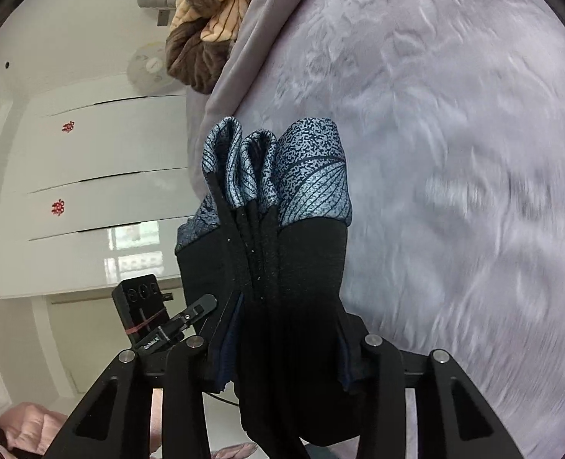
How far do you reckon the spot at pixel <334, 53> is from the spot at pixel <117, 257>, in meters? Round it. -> 1.52
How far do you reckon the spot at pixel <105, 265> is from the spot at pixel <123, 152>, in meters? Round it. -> 0.74
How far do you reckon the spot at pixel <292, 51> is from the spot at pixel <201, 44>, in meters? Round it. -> 0.25
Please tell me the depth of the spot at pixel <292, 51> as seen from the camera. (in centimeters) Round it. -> 21
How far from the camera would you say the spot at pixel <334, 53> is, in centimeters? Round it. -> 16
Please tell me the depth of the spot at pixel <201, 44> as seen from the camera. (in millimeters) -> 323
